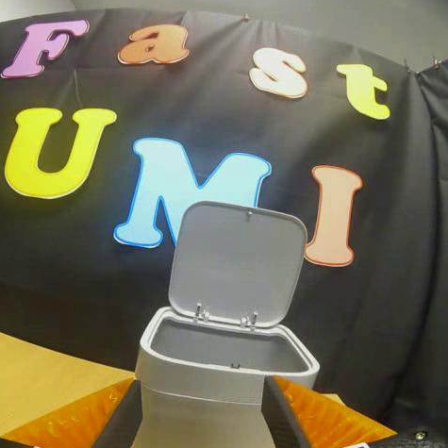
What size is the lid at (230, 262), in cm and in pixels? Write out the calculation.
Physical span: about 19.3 cm
Edges: (175, 253), (298, 275)
Span in the image = sqrt((298 - 175)^2 + (275 - 253)^2) = 125 px
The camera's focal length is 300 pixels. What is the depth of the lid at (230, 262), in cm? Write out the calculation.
Distance = focal length * physical span / span in the image = 300 * 19.3 / 125 = 46.3 cm
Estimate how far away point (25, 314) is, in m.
0.675
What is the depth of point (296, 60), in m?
0.716
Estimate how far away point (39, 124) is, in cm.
65.1
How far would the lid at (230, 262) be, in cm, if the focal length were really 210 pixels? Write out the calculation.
Distance = focal length * physical span / span in the image = 210 * 19.3 / 125 = 32.4 cm
